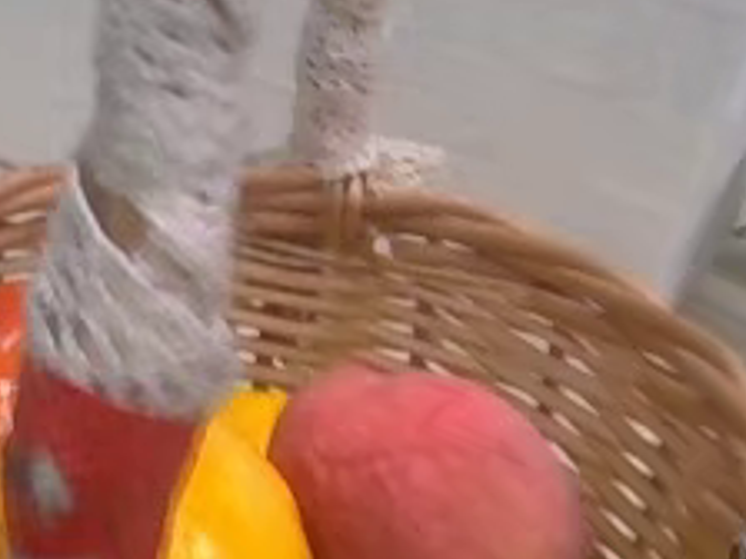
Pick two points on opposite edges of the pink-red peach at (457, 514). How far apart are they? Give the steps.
Actual span ≈ 4.8 cm
Edges: (315, 550), (574, 486)
Span in pixels = √((574 − 315)² + (550 − 486)²) = 267 px
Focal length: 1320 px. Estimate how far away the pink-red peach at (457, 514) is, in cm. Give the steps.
Depth = focal length × actual span / span in pixels = 1320 × 4.8 / 267 = 23.7 cm
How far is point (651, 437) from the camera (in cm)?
25.9
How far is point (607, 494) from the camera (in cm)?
26.8
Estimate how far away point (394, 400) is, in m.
0.237
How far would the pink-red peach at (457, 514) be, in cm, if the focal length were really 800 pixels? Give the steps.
Depth = focal length × actual span / span in pixels = 800 × 4.8 / 267 = 14.4 cm
